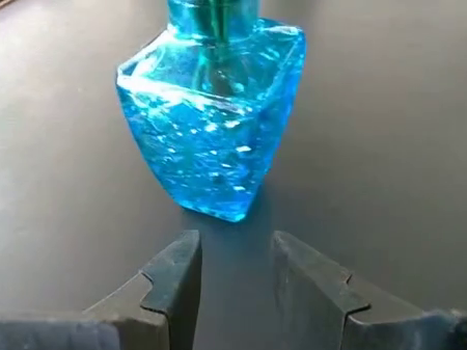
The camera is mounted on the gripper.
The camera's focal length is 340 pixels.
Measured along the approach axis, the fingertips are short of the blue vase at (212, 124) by 4 centimetres.
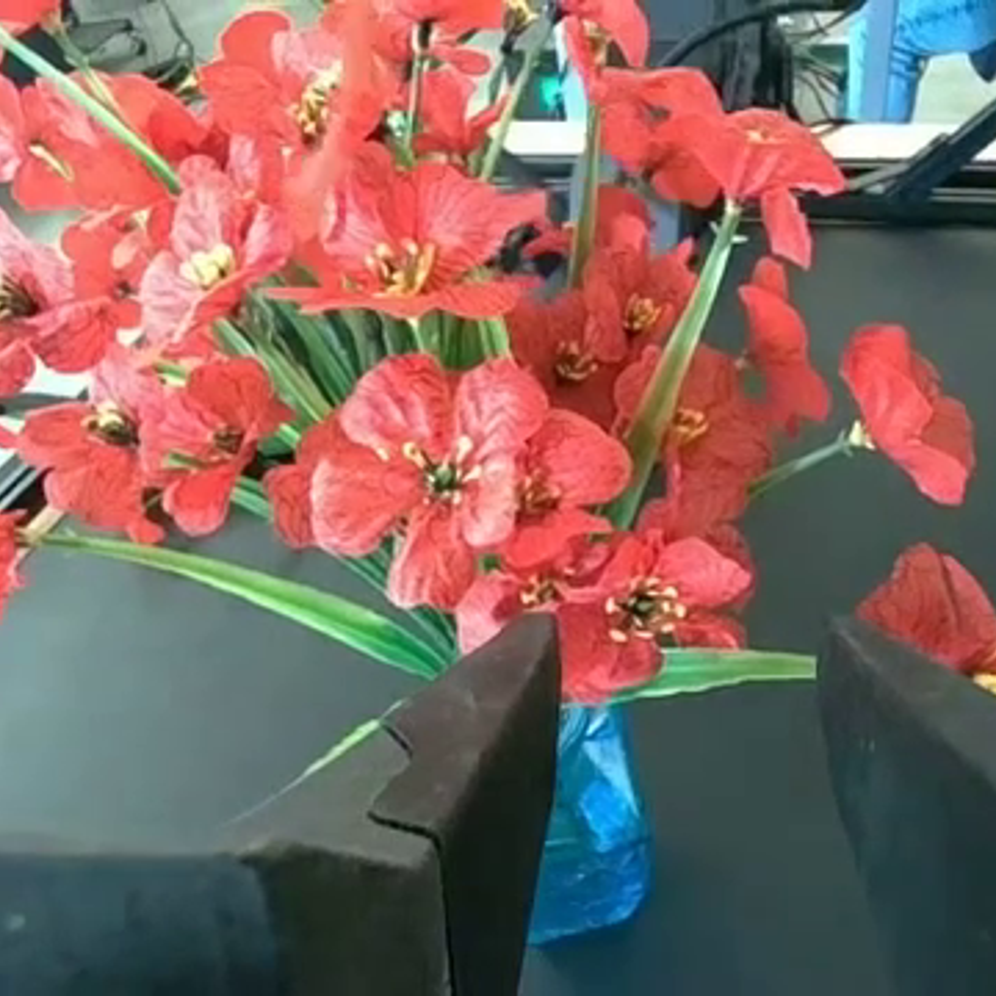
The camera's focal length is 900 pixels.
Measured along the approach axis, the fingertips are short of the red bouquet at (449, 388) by 2 centimetres.
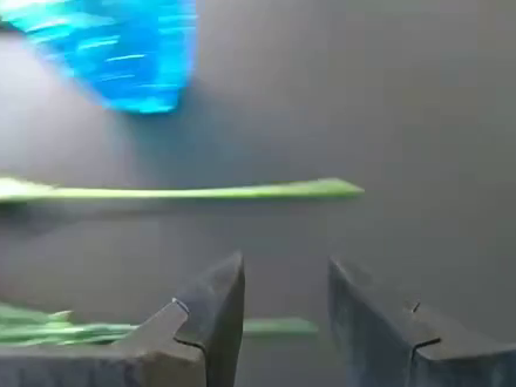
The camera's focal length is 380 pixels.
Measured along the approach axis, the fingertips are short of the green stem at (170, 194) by 14 centimetres.
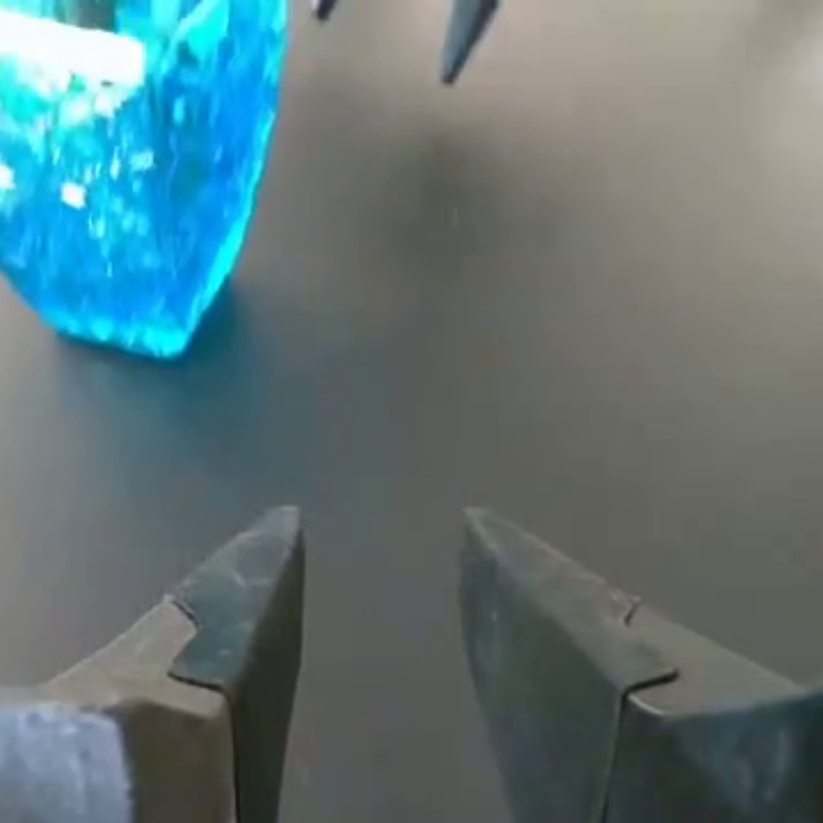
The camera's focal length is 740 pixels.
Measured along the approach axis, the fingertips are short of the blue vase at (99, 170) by 6 centimetres.
